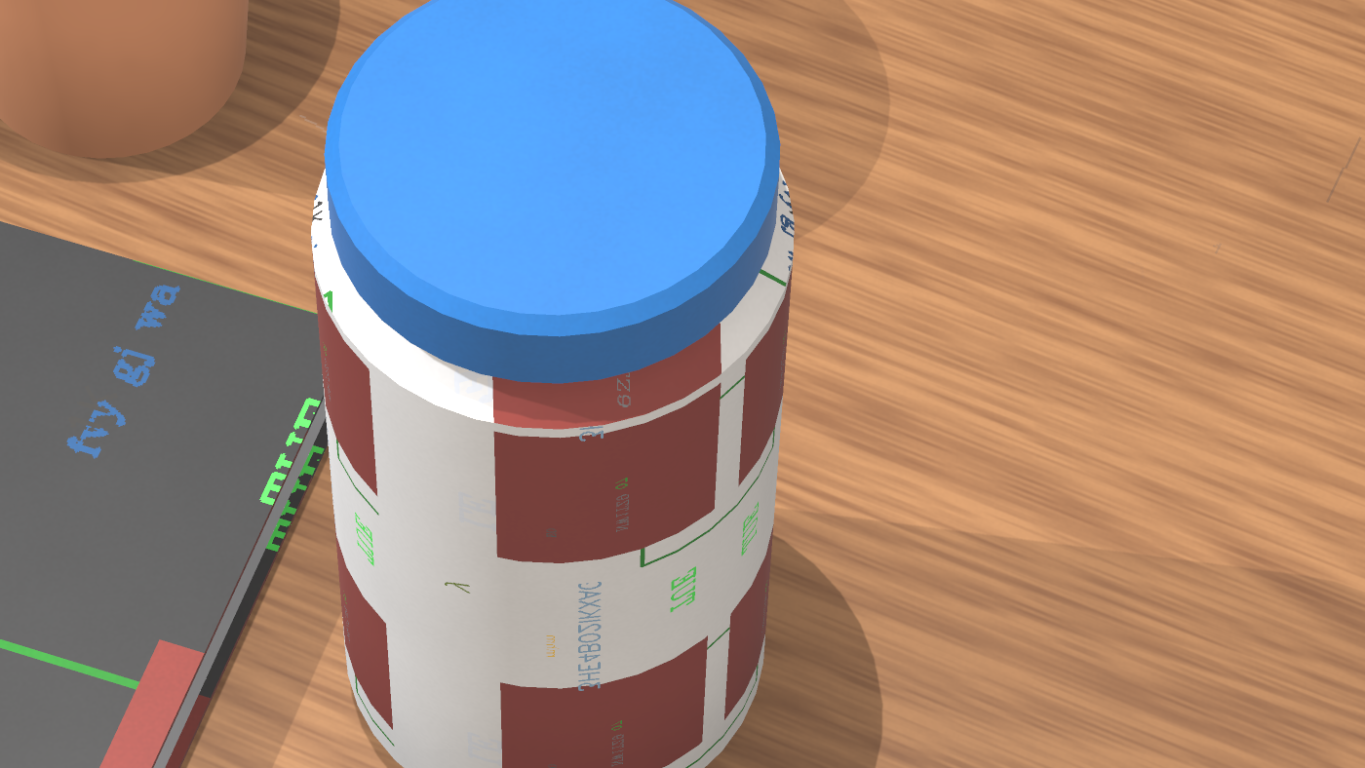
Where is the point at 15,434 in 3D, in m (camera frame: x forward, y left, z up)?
(0.705, 0.107, -0.008)

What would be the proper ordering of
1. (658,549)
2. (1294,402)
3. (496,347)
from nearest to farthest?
(496,347)
(658,549)
(1294,402)

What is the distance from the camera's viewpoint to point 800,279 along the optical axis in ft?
2.442

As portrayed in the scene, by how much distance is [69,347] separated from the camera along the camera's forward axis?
2.346ft

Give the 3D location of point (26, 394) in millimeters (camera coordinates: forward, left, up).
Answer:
(710, 106, -2)

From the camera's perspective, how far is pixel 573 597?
62.3 cm

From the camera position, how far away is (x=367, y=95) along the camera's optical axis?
1.943 feet

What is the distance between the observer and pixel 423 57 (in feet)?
1.956

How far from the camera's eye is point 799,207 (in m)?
0.753

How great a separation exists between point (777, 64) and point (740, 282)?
189 mm

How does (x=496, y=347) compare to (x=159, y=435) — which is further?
(x=159, y=435)

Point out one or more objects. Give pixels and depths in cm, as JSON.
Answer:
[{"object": "jar", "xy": [553, 381], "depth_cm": 58.2}]

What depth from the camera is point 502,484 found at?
23.59 inches

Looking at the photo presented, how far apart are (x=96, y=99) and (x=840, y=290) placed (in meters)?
0.130

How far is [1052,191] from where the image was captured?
2.480 feet

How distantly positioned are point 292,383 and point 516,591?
0.338 feet

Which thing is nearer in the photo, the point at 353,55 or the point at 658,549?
the point at 658,549

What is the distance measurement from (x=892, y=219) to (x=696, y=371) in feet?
0.548
